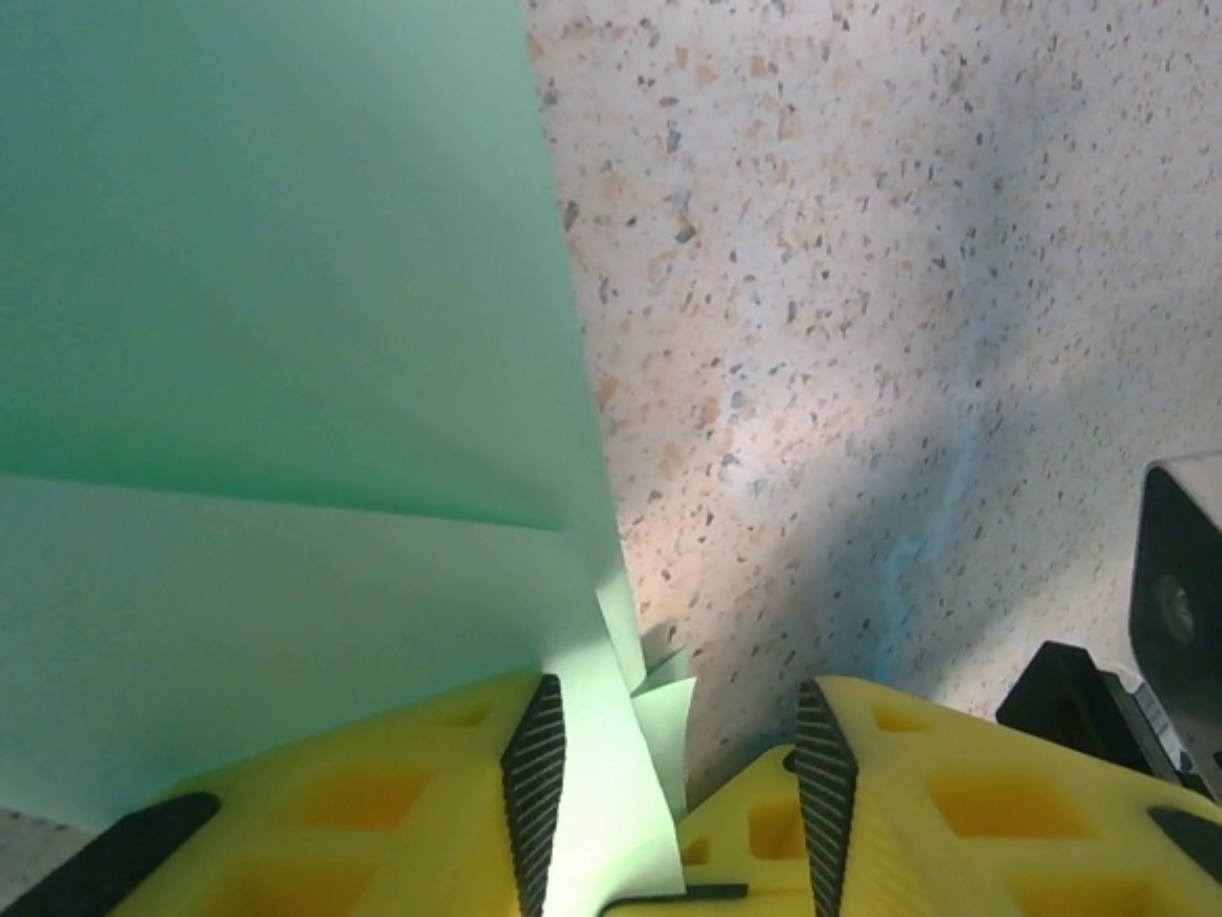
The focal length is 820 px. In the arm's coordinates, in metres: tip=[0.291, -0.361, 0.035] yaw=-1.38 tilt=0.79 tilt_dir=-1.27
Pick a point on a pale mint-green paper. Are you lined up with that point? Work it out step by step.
Pale mint-green paper: pixel (285, 287)
Where the gripper would land if lowered straight down: (600, 654)
Gap right in the picture ≈ -0.027 m
Gap up in the picture ≈ 0.051 m
Picture right, in the arm's axes = (cos(yaw), sin(yaw)) = (cos(-1.38), sin(-1.38)) = (0.190, -0.982)
Picture up, in the arm's axes = (-sin(yaw), cos(yaw)) = (0.982, 0.190)
Move = gap right * picture right + gap up * picture up = -0.027 * (0.190, -0.982) + 0.051 * (0.982, 0.190) = (0.045, 0.036) m
Target = tip + move = (0.291, -0.361) + (0.045, 0.036) = (0.336, -0.325) m
Length of the move = sqrt(0.045^2 + 0.036^2) = 0.058 m
Lined up (within 0.02 m)? 0.058 >= 0.02, so no
